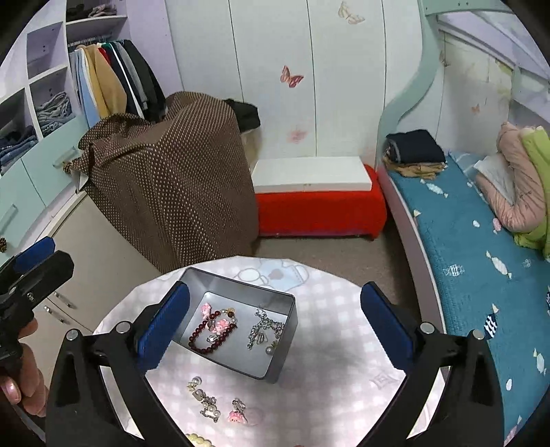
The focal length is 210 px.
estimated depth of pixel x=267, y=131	1164 mm
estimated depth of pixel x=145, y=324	68 mm
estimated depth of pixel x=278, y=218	1132 mm
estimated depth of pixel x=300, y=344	227 mm
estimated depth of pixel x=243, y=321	258 mm
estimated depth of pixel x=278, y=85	965 mm
